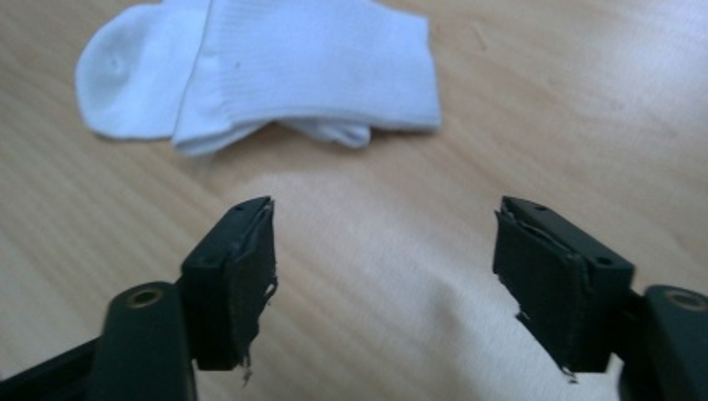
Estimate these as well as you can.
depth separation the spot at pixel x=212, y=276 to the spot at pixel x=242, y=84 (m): 0.105
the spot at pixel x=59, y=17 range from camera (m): 0.238
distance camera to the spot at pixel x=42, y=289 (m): 0.162
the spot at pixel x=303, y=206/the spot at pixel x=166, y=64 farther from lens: spot at pixel x=166, y=64
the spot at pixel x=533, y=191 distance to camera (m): 0.163
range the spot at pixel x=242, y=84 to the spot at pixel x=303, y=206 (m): 0.064
